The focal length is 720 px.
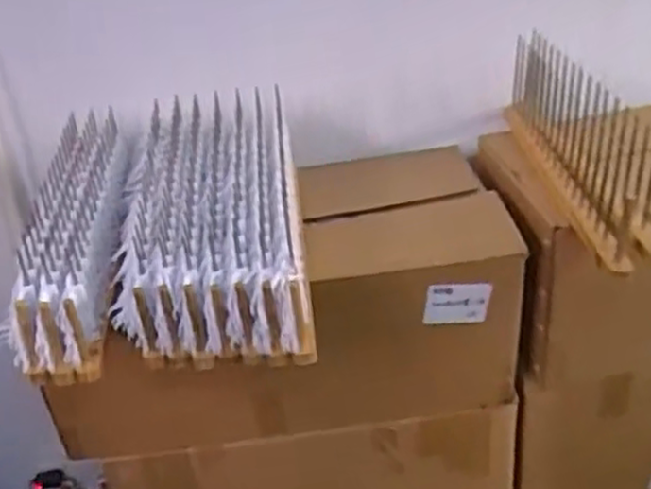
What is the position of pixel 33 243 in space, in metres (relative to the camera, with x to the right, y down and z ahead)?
(-0.351, -0.001, 0.849)

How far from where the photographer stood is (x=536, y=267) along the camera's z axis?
104.0 cm

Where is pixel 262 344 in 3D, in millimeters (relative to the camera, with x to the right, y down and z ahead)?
(-73, 115, 826)

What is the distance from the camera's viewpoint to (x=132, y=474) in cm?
113.5

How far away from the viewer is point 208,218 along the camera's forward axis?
0.888 m

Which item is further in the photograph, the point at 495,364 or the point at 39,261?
the point at 495,364

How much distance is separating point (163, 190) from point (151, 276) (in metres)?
0.164

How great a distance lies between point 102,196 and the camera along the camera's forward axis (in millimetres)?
983

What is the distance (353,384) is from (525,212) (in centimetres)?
35.3

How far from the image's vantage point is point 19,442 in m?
1.451

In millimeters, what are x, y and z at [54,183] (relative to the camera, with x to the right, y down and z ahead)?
(-373, -83, 969)

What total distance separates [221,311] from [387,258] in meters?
0.354

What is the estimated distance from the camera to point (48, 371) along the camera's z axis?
32.43 inches

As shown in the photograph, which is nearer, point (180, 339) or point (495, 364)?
point (180, 339)

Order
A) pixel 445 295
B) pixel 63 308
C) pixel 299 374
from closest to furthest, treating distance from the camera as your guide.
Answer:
pixel 63 308 → pixel 445 295 → pixel 299 374

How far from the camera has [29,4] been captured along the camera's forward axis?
1.053 m

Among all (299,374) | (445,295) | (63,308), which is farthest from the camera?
(299,374)

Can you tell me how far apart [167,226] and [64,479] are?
2.787 feet

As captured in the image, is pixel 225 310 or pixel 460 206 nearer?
pixel 225 310

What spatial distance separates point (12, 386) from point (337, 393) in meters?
0.721

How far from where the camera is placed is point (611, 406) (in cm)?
115.0

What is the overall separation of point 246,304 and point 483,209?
0.442 meters

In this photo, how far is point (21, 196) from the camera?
1194 mm
